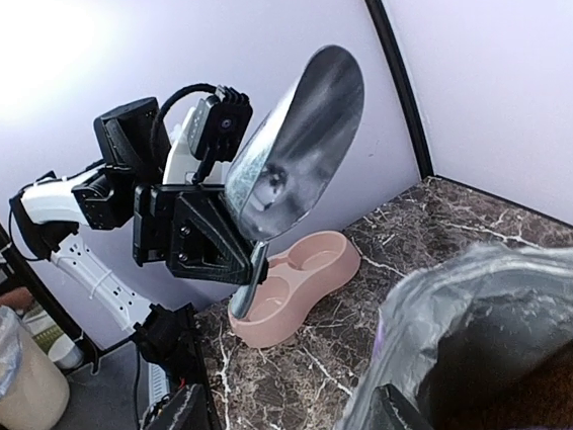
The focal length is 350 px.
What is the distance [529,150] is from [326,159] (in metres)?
0.594

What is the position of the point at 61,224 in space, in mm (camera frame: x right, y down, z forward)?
(-367, 12, 485)

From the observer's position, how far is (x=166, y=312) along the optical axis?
0.567m

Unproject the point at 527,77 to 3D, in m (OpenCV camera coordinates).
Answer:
(0.431, -0.250, 0.485)

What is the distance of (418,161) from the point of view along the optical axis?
0.913m

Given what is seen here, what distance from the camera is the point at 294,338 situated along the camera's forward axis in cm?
58.6

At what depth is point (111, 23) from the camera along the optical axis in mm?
568

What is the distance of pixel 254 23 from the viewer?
2.195 ft

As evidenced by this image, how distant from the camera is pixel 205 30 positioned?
25.22 inches

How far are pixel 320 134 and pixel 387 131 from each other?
0.745m

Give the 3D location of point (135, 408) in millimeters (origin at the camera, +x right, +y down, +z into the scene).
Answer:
(-293, 371, 555)

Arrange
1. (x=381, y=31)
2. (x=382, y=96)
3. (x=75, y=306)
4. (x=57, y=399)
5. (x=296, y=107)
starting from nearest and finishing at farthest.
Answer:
(x=296, y=107), (x=57, y=399), (x=75, y=306), (x=381, y=31), (x=382, y=96)

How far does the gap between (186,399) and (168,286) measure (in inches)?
29.79

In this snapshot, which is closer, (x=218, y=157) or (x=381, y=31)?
(x=218, y=157)

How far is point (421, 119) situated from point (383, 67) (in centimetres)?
17.2

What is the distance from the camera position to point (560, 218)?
547 mm

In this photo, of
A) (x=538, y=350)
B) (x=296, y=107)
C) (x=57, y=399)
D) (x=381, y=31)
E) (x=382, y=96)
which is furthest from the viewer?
(x=382, y=96)

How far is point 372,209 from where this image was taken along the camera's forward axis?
0.908 metres

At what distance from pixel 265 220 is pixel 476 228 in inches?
23.30

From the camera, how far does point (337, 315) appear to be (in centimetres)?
59.6

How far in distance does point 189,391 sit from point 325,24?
812mm

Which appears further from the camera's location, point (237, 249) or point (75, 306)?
point (75, 306)

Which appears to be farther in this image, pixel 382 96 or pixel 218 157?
pixel 382 96
